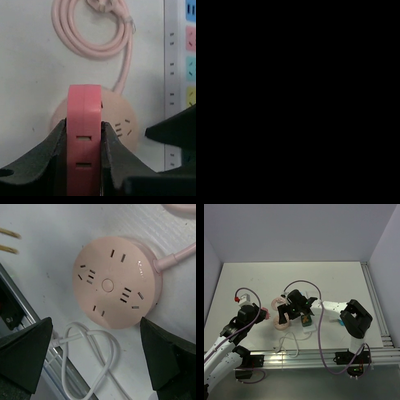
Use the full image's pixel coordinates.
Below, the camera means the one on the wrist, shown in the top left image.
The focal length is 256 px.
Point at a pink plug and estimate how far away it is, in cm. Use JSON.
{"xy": [84, 101], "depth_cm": 12.2}
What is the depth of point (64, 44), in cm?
28.9
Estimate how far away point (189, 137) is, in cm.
27.8
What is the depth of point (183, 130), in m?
0.277
